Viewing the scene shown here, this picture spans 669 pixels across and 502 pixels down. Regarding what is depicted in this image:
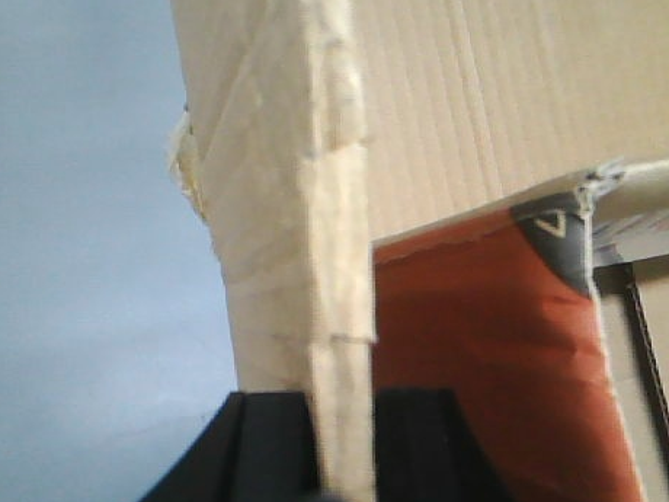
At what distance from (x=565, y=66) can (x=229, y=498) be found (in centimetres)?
28.3

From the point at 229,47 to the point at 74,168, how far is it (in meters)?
1.071

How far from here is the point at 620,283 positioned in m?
0.321

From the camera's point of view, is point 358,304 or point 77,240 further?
point 77,240

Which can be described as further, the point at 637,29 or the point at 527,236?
the point at 637,29

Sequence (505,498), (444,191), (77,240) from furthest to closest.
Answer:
(77,240), (444,191), (505,498)

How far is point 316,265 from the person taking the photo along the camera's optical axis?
0.098m

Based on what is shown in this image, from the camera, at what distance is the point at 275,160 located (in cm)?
11.2

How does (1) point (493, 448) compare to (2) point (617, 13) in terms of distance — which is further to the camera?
(2) point (617, 13)

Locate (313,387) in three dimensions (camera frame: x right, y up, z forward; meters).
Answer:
(-0.003, -0.018, 0.096)

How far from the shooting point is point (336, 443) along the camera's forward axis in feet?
0.301

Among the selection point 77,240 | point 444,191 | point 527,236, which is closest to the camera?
point 527,236

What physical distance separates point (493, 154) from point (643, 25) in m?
0.104

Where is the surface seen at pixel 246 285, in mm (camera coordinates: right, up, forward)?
(-18, -7, 147)

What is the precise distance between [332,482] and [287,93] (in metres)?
0.054

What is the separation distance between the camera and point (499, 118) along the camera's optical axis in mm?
307

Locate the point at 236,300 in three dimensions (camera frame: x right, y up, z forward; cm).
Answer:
(-2.3, -1.1, 16.6)

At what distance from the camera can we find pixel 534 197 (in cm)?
15.2

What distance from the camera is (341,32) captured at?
9.4 centimetres

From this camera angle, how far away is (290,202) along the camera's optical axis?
0.106 metres

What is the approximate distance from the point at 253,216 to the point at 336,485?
0.183 feet

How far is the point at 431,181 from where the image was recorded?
293 mm

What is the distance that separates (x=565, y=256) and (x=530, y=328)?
0.017 metres
